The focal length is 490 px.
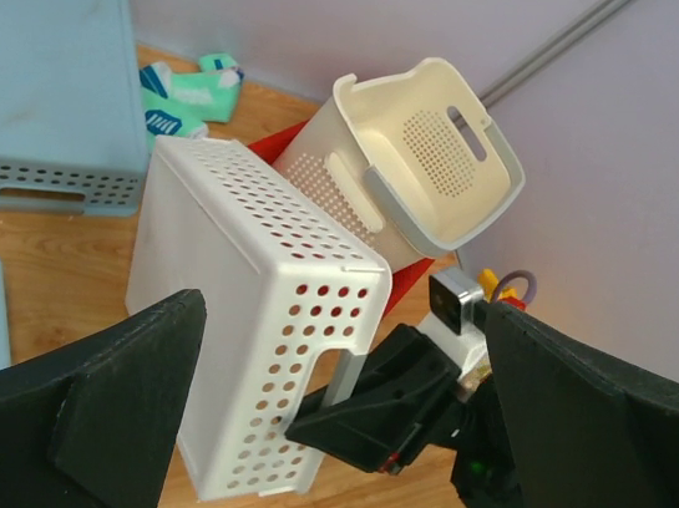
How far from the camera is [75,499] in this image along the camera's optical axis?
0.269 ft

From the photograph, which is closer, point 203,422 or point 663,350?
point 203,422

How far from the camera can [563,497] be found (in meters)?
0.10

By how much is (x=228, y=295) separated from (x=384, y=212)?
321 millimetres

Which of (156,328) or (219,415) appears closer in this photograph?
(156,328)

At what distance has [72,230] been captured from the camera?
1.753 feet

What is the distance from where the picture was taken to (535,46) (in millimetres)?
916

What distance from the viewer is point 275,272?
0.28 m

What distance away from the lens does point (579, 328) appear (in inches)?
33.68

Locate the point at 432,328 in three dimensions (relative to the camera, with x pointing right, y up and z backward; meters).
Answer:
(0.075, -0.059, -0.389)

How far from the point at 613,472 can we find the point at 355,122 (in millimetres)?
840

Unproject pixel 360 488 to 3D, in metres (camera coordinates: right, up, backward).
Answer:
(0.027, -0.300, -0.621)

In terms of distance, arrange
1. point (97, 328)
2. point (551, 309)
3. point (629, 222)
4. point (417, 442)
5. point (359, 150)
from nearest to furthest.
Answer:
point (417, 442) < point (97, 328) < point (359, 150) < point (629, 222) < point (551, 309)

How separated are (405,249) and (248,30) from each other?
16.66 inches

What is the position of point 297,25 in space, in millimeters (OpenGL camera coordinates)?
(-66, 357, -752)

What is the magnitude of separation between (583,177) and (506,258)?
211 millimetres

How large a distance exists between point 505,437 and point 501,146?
1.943 feet

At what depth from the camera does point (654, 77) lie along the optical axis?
77.9 centimetres

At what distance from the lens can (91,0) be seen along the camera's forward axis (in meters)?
0.57

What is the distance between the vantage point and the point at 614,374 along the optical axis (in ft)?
0.29

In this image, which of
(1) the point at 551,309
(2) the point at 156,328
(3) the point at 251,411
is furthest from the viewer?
(1) the point at 551,309

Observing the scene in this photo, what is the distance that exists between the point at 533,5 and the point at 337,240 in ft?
2.36
